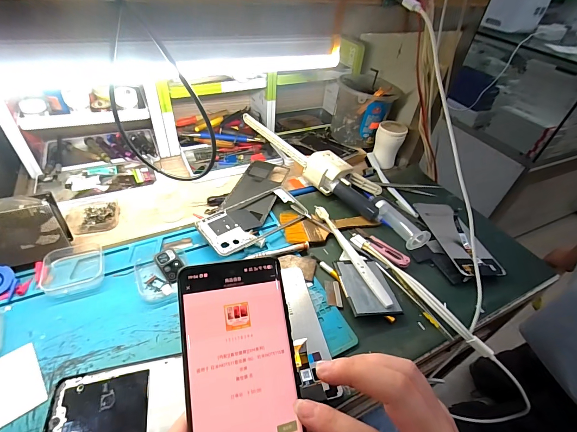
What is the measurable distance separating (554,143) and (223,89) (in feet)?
3.46

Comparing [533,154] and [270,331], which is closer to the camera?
[270,331]

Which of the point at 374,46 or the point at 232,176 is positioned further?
the point at 374,46

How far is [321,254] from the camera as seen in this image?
438mm

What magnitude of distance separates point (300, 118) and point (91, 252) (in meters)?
0.53

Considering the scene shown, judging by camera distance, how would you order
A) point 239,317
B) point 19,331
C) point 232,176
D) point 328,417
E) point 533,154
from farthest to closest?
point 533,154 > point 232,176 > point 19,331 > point 239,317 > point 328,417

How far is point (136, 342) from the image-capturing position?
325mm

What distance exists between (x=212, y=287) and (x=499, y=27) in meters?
1.28

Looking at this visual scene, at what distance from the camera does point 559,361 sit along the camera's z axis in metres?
0.56

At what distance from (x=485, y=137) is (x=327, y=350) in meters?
1.09

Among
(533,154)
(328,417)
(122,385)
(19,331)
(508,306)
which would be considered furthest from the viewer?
(533,154)

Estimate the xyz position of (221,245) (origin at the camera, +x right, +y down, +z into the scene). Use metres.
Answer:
(-0.088, 0.039, 0.406)

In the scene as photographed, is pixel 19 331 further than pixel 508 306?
No

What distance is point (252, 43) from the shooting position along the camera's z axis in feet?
1.15

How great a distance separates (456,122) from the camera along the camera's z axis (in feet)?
3.57

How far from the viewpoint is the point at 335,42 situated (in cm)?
37.5

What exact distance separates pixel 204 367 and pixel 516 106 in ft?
4.21

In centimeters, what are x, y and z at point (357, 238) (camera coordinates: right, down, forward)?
(10.2, 3.3, 44.7)

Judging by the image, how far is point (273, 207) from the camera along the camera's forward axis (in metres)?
0.49

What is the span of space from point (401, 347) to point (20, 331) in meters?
0.41

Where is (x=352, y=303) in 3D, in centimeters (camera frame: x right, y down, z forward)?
(7.7, 10.5, 36.6)

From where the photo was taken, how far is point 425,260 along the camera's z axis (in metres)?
0.45

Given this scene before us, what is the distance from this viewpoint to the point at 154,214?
474 mm
